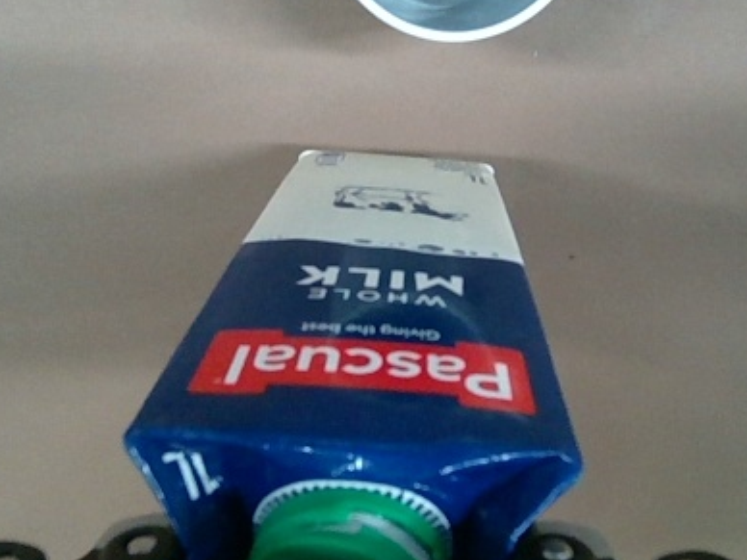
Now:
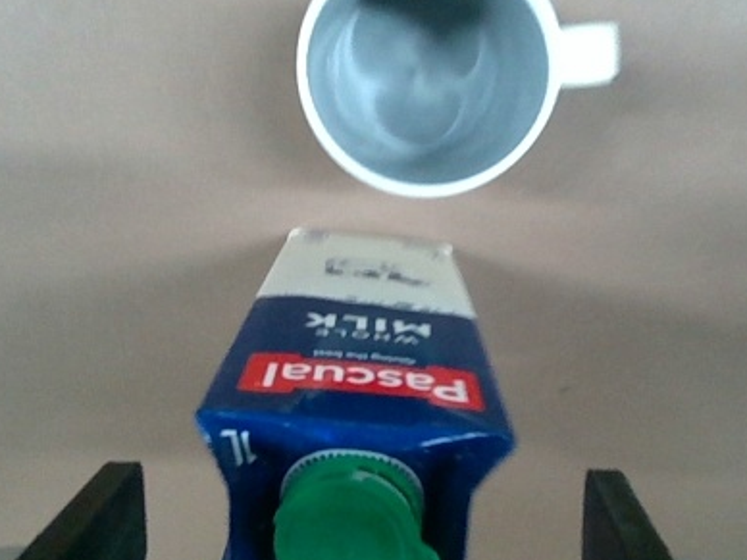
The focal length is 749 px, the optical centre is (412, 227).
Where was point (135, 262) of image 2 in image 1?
[139, 125]
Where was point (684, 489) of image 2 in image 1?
[682, 355]
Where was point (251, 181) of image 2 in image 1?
[257, 40]
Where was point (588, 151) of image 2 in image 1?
[605, 12]
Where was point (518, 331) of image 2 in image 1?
[528, 199]
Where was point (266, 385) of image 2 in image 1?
moved
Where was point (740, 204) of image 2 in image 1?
out of view
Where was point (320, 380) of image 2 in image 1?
moved
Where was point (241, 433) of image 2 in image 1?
moved
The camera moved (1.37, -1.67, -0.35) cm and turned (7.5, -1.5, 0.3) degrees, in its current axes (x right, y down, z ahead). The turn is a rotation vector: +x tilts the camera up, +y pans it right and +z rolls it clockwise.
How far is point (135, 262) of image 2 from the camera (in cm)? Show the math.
Same point in image 1: (139, 125)
Lens distortion: small
Without the rotation = (139, 125) rotated by (-7.5, 1.5, -0.3) degrees = (163, 225)
Disparity in y = 225 − 262 = -37 px
Pixels from centre = 225 − 227 = -2 px
Depth = (focal length × move down − pixels from centre × move ahead) / disparity = (749 × (-1.67) − (-2) × (-0.35)) / (-37) = (-1250.83 − 0.7) / (-37) = -1251.53 / (-37) = 33.8 cm
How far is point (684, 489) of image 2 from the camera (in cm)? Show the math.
Same point in image 1: (682, 355)
Lens distortion: small
Without the rotation = (682, 355) rotated by (-7.5, 1.5, -0.3) degrees = (714, 459)
Disparity in x = 714 − 684 = 30 px
Pixels from centre = 714 − 412 = 302 px
Depth = (focal length × move right − pixels from centre × move ahead) / disparity = (749 × 1.37 − 302 × (-0.35)) / 30 = (1026.13 − (-105.7)) / 30 = 1131.83 / 30 = 37.7 cm
